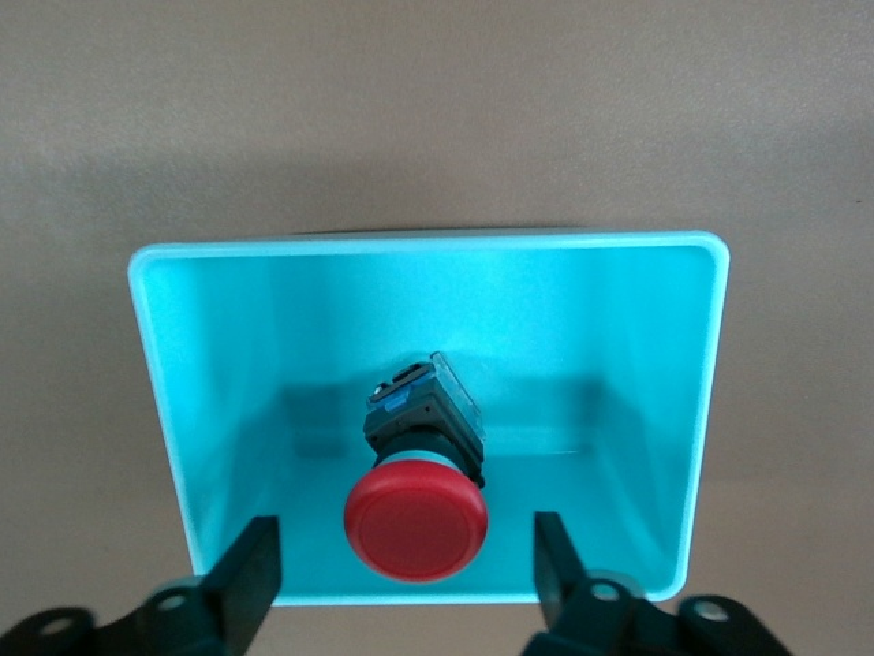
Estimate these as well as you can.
Question: Report x, y, z in mm for the red button, relative to the camera, with axes x right, y down, z forward.
Answer: [-6, 49, 136]

